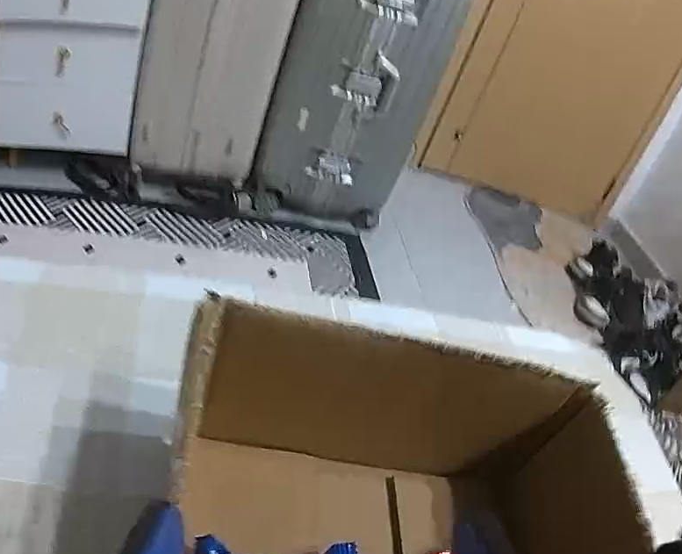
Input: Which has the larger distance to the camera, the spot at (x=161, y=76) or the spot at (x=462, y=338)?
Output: The spot at (x=161, y=76).
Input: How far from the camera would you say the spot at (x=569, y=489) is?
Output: Around 300 millimeters.
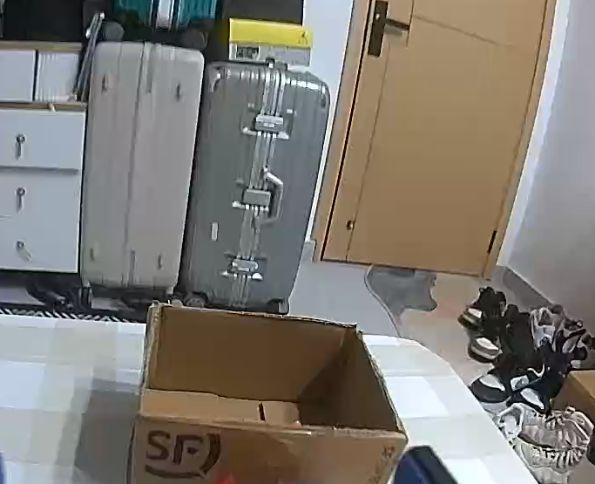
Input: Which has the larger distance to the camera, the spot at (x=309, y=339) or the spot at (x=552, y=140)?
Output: The spot at (x=552, y=140).
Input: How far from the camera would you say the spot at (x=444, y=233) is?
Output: Around 3012 millimeters.
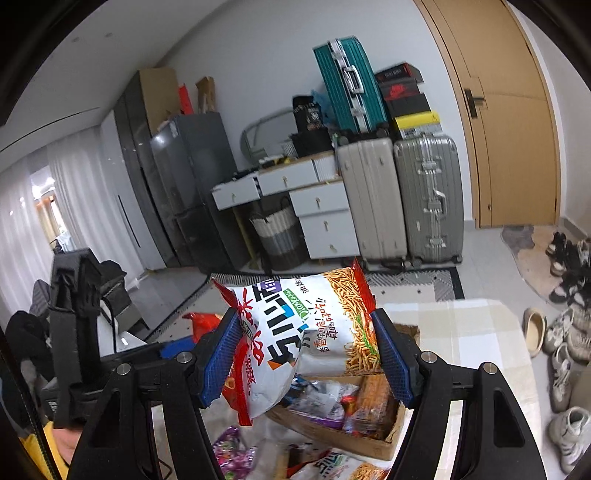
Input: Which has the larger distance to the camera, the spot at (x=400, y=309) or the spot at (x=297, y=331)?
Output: The spot at (x=400, y=309).
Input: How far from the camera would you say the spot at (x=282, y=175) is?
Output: Around 1550 millimeters.
